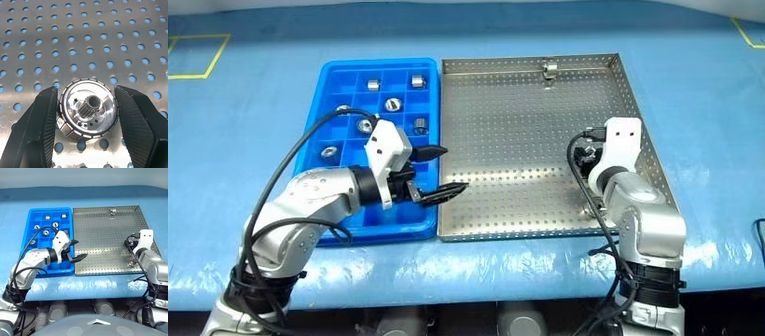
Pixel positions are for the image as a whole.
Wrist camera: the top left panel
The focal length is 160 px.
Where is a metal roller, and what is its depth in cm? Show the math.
Position in the image: (88, 113)
Opposite edges: (87, 79), (87, 139)
Size in the image = 139 - 79 = 60 px
True size ≈ 3.7 cm
Depth = focal length * true size / size in the image = 160 * 3.7 / 60 = 9.9 cm
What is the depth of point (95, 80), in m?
0.103
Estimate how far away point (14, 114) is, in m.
0.132
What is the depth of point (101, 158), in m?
0.115
